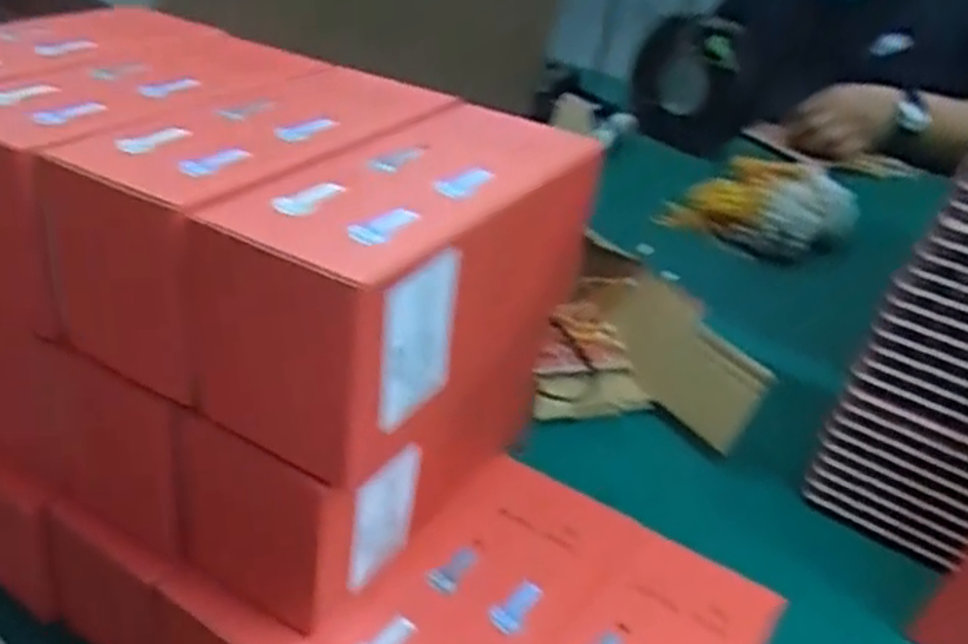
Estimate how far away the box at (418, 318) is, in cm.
35.6
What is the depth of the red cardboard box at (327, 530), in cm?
38.6
